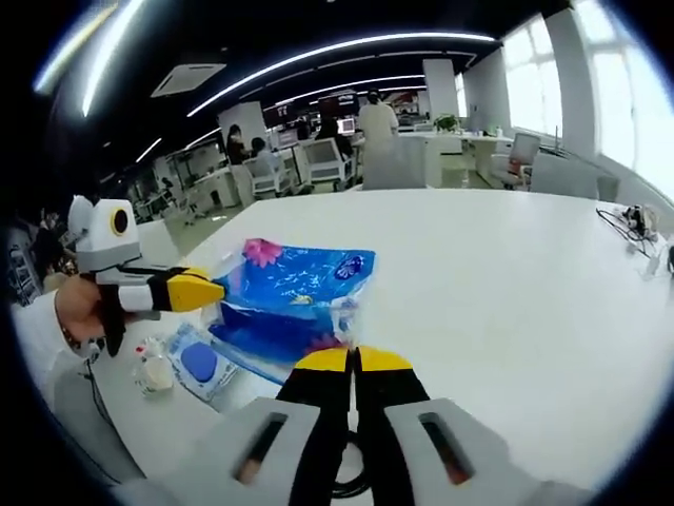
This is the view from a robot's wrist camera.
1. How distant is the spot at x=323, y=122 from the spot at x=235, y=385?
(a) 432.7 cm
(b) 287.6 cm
(b) 287.6 cm
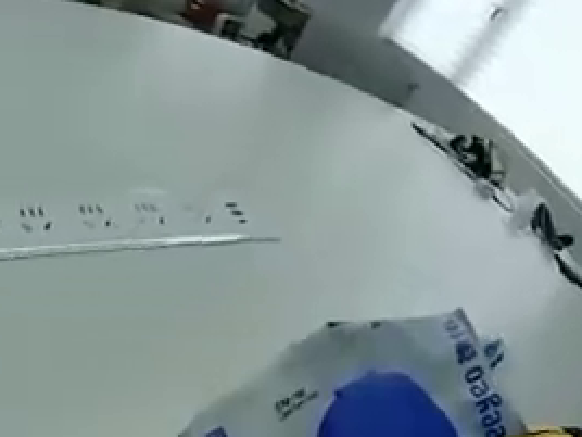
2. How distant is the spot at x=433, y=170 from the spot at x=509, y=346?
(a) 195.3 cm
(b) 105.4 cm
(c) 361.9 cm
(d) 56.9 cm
(d) 56.9 cm
